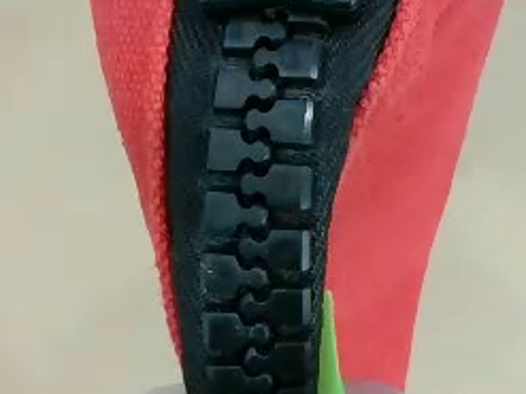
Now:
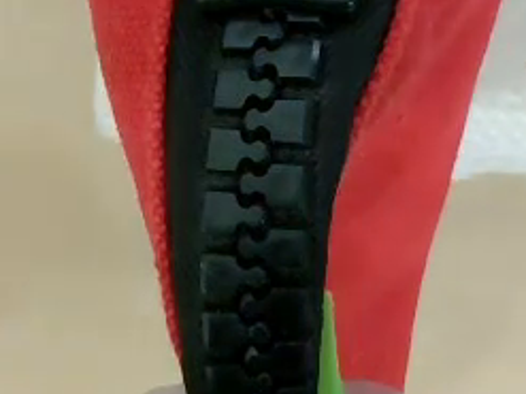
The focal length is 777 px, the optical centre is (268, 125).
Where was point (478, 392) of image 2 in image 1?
out of view
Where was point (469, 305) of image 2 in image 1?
out of view
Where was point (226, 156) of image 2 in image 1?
moved
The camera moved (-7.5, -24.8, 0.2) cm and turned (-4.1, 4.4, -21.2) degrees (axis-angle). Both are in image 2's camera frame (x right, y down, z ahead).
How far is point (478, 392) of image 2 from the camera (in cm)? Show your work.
Same point in image 1: out of view, so can't triangulate
Depth by eye ≈ 41.4 cm
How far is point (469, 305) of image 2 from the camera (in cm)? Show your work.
Same point in image 1: out of view, so can't triangulate
Depth by eye ≈ 40.0 cm
